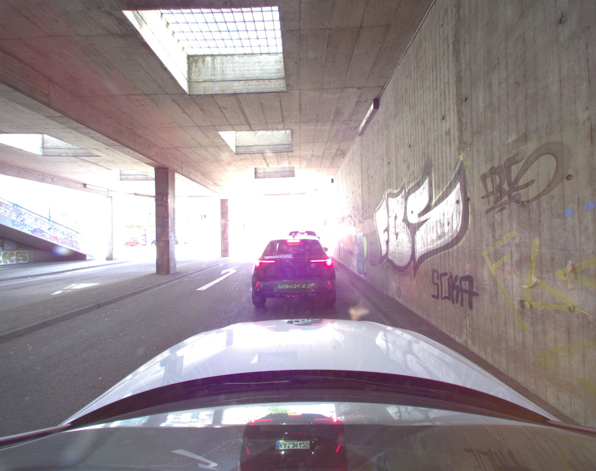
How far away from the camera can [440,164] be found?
3.24 metres

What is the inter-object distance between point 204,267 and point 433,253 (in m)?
9.61

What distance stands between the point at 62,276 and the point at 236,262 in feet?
24.1

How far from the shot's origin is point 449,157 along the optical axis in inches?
120

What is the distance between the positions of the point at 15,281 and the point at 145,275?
17.6 feet

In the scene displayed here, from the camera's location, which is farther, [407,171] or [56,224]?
[56,224]

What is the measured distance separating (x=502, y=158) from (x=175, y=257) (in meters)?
9.86

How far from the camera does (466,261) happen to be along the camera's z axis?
279 centimetres

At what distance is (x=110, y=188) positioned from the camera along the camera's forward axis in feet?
48.4

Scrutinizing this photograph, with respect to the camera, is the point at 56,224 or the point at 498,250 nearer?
the point at 498,250

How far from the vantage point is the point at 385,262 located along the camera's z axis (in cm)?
546

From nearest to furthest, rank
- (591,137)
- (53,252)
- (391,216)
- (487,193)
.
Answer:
1. (591,137)
2. (487,193)
3. (391,216)
4. (53,252)

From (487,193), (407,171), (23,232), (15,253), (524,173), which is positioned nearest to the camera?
(524,173)

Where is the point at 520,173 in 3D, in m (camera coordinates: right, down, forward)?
(2.04, -0.56, 2.09)

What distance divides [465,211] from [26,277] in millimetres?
15988

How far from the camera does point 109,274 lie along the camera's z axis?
9.61 meters

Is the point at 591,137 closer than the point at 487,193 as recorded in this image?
Yes

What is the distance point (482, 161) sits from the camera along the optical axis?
2496 millimetres

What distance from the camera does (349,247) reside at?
9523mm

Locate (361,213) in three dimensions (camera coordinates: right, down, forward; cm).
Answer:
(199, -67, 749)

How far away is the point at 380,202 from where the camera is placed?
5.78m

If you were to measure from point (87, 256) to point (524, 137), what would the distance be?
866 inches

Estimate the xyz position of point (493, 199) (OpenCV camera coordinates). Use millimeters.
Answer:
(2001, -352, 2332)
